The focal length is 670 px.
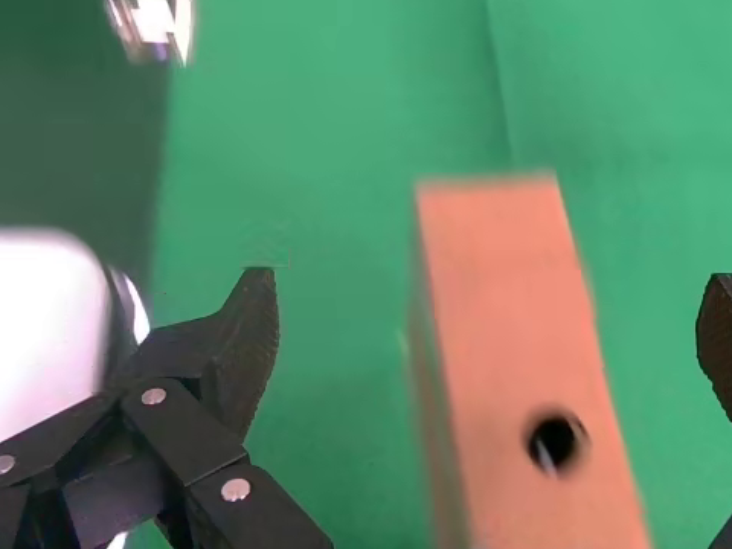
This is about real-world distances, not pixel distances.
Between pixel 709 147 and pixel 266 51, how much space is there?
375mm

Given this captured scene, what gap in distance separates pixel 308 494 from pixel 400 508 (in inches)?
2.36

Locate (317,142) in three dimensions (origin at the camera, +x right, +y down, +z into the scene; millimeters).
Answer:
(-36, -105, 535)

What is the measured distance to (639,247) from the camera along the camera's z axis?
0.477 meters

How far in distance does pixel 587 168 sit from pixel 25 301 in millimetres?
433

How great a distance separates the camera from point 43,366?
0.499m

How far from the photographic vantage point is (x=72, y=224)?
0.536m

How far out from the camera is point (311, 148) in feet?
1.749

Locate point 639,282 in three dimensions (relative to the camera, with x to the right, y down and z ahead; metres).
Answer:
(0.202, 0.006, 0.469)

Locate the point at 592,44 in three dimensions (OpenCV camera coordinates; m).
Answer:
(0.194, -0.197, 0.543)

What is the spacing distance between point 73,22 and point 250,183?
238 mm

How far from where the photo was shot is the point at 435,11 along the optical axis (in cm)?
57.3

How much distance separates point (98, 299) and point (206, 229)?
0.299ft

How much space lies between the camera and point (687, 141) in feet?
1.644

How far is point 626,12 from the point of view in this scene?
0.551m

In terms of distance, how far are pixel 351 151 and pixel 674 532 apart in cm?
35.7

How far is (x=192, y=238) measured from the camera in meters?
0.515

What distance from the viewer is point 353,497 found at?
0.439 metres
